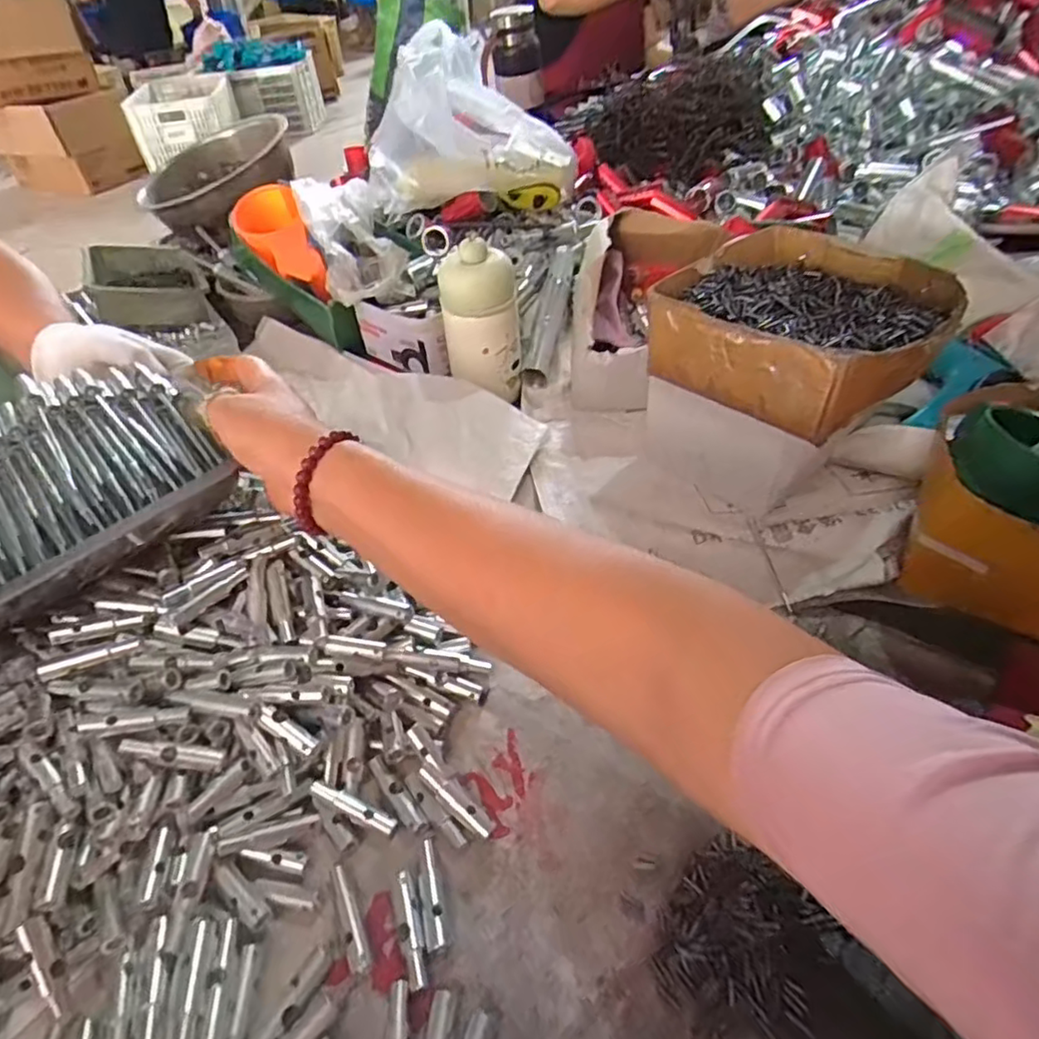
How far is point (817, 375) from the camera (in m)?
0.442
